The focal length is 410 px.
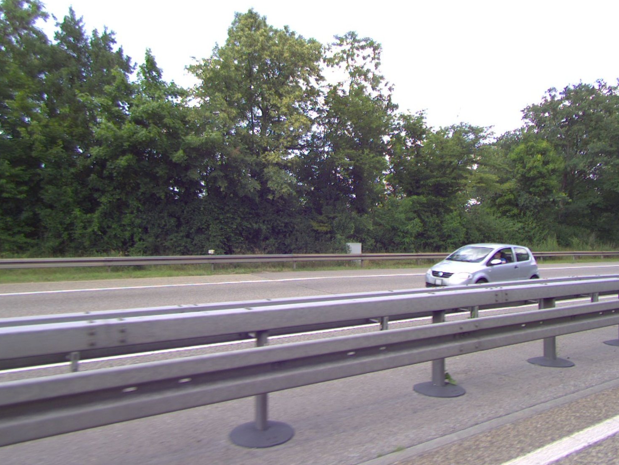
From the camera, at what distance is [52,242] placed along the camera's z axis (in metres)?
16.6

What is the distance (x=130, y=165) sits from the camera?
16500 millimetres

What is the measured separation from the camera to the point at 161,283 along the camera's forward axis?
13661 millimetres

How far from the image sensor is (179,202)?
62.9 ft

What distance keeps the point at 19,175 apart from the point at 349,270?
14.3 m

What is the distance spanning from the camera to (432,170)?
100ft

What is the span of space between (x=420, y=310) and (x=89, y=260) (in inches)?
550

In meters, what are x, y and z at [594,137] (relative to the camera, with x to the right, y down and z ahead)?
(25.96, -8.35, 38.70)

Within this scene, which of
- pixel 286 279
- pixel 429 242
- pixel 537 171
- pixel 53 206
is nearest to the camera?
pixel 286 279

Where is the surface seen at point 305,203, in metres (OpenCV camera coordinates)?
(-0.30, -2.02, 30.17)

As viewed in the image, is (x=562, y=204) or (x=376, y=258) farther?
(x=562, y=204)

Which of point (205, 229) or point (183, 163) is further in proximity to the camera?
point (205, 229)

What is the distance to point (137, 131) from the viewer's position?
53.9 ft

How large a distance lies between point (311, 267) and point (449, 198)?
49.2ft

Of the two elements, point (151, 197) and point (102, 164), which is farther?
point (151, 197)

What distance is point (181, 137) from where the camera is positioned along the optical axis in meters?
17.1

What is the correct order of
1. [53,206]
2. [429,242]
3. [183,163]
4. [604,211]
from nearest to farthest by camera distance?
[183,163], [53,206], [429,242], [604,211]

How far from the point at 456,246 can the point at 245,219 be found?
1652cm

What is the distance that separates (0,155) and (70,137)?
264 cm

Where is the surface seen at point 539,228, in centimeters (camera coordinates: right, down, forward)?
(1909, -28, 3515)

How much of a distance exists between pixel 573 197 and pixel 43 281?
4272cm

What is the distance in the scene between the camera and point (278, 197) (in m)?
21.6

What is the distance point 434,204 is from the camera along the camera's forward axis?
2938cm
